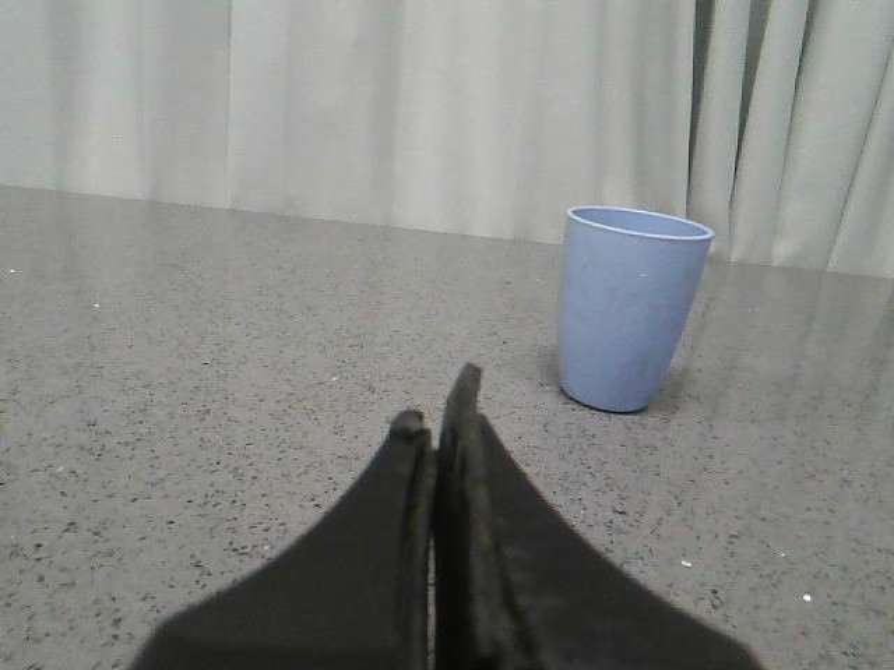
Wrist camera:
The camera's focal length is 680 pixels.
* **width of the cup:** 7 cm
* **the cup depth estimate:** 35 cm
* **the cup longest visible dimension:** 12 cm
